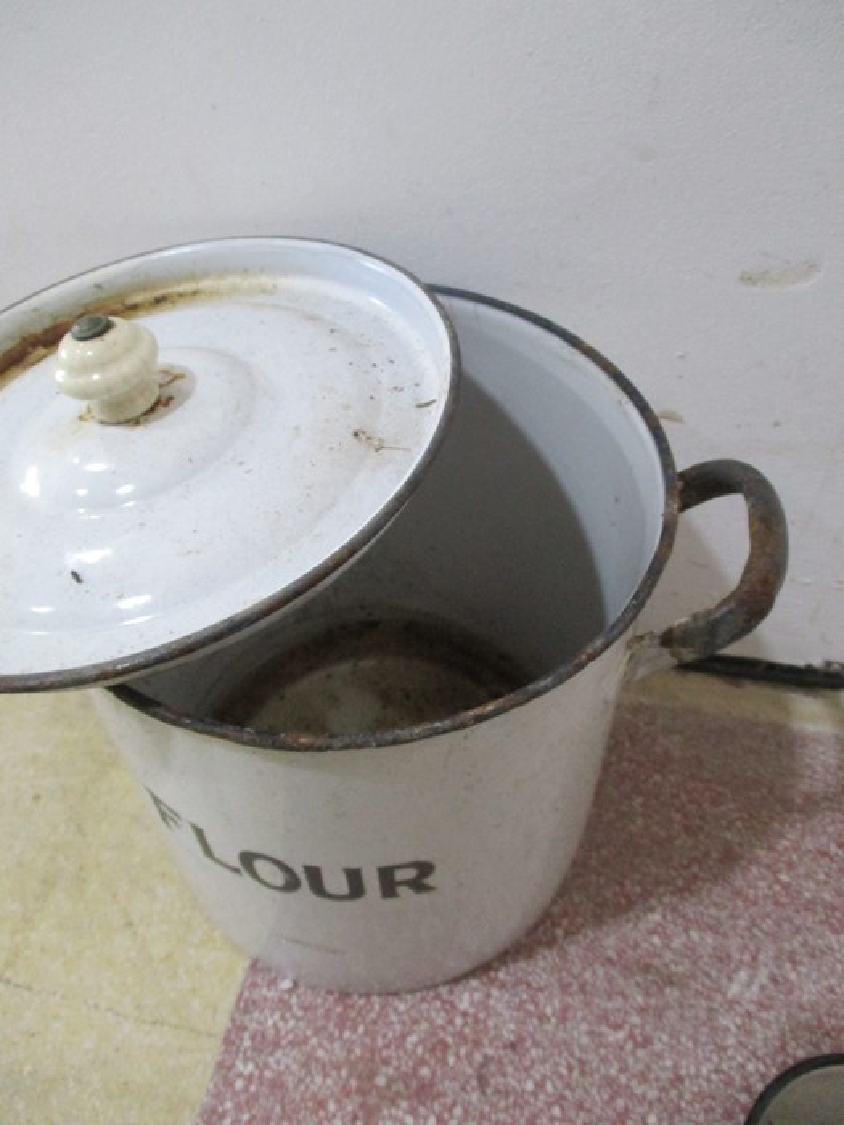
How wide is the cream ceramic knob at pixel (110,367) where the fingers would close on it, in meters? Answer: Around 0.043 m.
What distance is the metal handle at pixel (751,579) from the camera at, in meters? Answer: Around 0.488 m.
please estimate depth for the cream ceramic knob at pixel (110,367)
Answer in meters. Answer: Around 0.477 m.
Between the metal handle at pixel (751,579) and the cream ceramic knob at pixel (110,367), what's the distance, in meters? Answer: Around 0.285 m.
